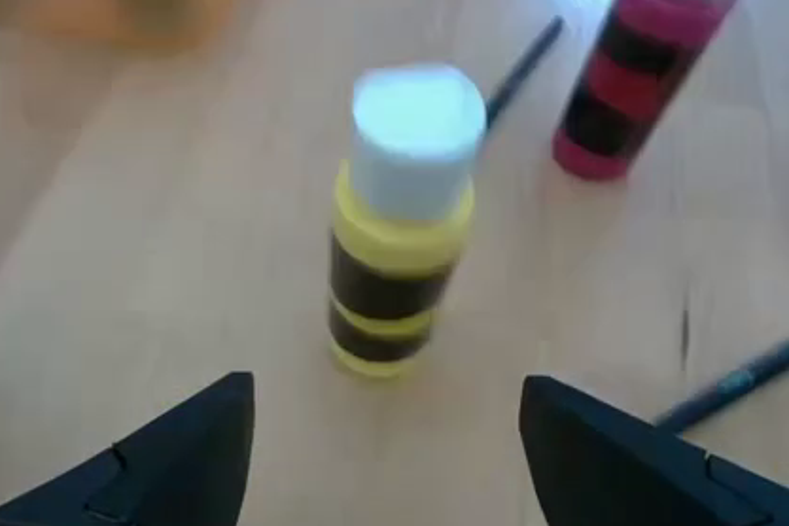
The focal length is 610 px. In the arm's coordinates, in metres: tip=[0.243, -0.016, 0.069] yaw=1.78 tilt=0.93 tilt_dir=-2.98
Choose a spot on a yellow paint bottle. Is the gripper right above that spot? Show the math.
Yellow paint bottle: pixel (405, 193)
Going straight down, the gripper lands at: (347, 513)
Error right in the picture ≈ 0.005 m
Error up in the picture ≈ 0.041 m
Picture right, in the arm's axes = (cos(yaw), sin(yaw)) = (cos(1.78), sin(1.78)) = (-0.208, 0.978)
Picture up, in the arm's axes = (-sin(yaw), cos(yaw)) = (-0.978, -0.208)
Move = error right × picture right + error up × picture up = 0.005 × (-0.208, 0.978) + 0.041 × (-0.978, -0.208) = (-0.041, -0.004) m
New position = tip + move = (0.243, -0.016) + (-0.041, -0.004) = (0.202, -0.020) m
Distance to move = √((-0.041)² + (-0.004)²) = 0.041 m
Lined up (within 0.02 m)? 0.041 ≥ 0.02, so no
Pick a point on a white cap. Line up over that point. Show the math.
White cap: pixel (419, 101)
Going straight down, the gripper lands at: (347, 513)
Error right in the picture ≈ 0.007 m
Error up in the picture ≈ 0.056 m
Picture right, in the arm's axes = (cos(yaw), sin(yaw)) = (cos(1.78), sin(1.78)) = (-0.208, 0.978)
Picture up, in the arm's axes = (-sin(yaw), cos(yaw)) = (-0.978, -0.208)
Move = error right × picture right + error up × picture up = 0.007 × (-0.208, 0.978) + 0.056 × (-0.978, -0.208) = (-0.056, -0.005) m
New position = tip + move = (0.243, -0.016) + (-0.056, -0.005) = (0.187, -0.021) m
Distance to move = √((-0.056)² + (-0.005)²) = 0.056 m
Lined up already (within 0.02 m)? 0.056 ≥ 0.02, so no
